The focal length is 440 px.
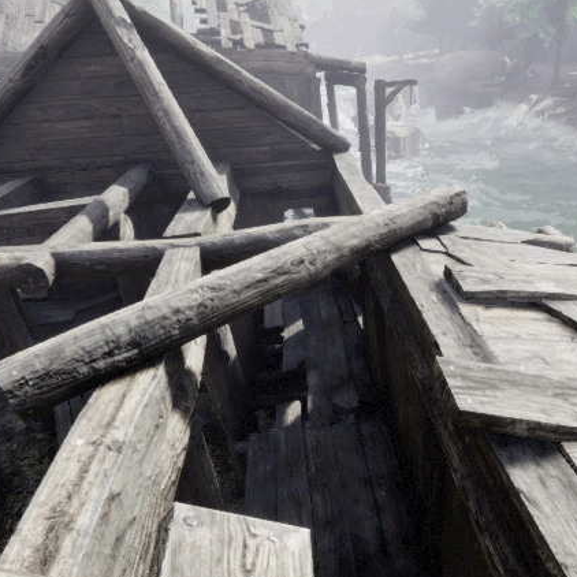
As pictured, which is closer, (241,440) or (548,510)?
(548,510)

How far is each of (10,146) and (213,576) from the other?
10.2 metres

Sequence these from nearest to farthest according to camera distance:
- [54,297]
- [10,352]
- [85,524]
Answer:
[85,524] < [10,352] < [54,297]

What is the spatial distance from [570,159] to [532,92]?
17.2 metres

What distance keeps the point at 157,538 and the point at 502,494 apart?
6.17 feet

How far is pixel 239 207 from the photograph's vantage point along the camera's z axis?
987 cm

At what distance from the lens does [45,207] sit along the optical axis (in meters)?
7.06

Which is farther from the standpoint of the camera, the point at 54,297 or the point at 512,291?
the point at 54,297

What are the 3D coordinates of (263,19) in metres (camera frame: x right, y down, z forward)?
(-0.96, -10.67, 17.54)

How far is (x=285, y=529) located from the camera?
4.51 ft

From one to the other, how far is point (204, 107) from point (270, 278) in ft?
20.5

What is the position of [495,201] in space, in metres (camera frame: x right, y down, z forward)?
(10.31, -4.30, 21.21)

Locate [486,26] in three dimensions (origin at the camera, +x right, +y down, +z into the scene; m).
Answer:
(21.37, -28.19, 46.25)

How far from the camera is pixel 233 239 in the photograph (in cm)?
526

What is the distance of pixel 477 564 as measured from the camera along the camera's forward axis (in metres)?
3.15

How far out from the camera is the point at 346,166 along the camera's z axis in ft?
27.0

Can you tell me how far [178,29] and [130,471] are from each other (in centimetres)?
798

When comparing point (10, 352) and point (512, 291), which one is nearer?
point (512, 291)

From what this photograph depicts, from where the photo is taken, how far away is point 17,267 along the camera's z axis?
508cm

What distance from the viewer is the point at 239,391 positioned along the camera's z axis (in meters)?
6.67

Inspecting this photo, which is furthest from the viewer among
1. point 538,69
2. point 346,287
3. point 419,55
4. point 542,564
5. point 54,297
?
point 419,55

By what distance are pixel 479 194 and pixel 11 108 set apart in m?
20.5

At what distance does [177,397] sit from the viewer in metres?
3.60
